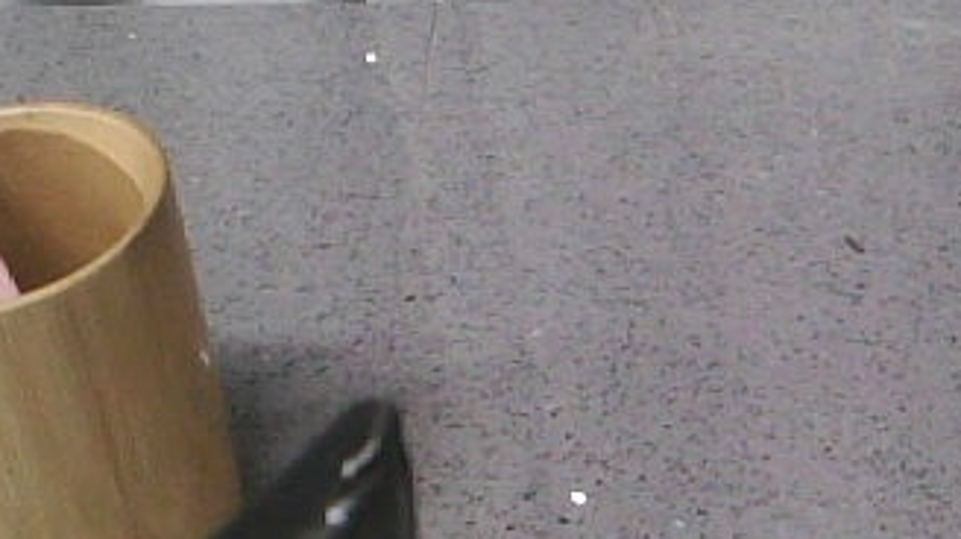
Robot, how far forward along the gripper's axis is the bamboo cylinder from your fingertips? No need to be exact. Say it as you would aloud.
Eighteen centimetres
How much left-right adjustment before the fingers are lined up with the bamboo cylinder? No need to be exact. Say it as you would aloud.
Left by fifteen centimetres
